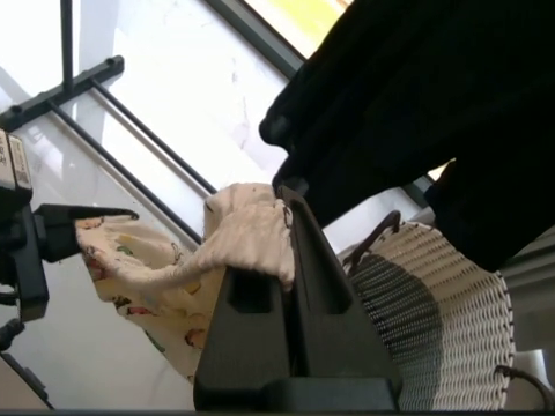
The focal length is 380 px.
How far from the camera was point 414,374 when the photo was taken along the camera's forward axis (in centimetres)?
83.4

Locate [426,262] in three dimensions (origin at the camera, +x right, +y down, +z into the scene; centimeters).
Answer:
(32.2, 12.0, 85.3)

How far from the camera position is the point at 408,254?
84.2 cm

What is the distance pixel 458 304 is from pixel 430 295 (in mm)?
62

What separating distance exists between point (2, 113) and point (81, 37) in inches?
15.86

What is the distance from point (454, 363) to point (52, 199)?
0.946 metres

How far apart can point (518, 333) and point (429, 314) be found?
1.808 feet

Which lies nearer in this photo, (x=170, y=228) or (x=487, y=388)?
(x=487, y=388)

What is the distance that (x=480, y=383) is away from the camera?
2.290 ft

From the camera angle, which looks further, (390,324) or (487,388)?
(390,324)

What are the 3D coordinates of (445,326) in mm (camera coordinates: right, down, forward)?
(363, 257, 850)

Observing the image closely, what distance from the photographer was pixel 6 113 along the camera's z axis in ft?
2.832

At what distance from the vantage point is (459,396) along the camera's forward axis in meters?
0.708

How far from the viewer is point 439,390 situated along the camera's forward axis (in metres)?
0.758

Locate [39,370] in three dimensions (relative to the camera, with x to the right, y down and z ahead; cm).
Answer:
(-46.6, 32.0, 69.1)

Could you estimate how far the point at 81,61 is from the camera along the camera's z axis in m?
1.077

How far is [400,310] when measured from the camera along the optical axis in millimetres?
943

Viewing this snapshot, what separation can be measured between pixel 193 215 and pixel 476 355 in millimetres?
713

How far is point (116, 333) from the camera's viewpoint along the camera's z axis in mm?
783

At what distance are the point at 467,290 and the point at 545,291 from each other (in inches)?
16.16
